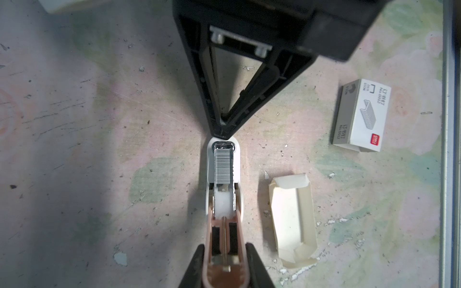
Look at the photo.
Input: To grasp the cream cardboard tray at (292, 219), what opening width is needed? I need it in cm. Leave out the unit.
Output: 3.5
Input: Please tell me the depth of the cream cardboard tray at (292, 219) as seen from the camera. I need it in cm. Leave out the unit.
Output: 14.7
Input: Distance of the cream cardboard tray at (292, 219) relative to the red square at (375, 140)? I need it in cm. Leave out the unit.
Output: 9.6
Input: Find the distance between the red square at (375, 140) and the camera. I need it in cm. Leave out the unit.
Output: 13.9
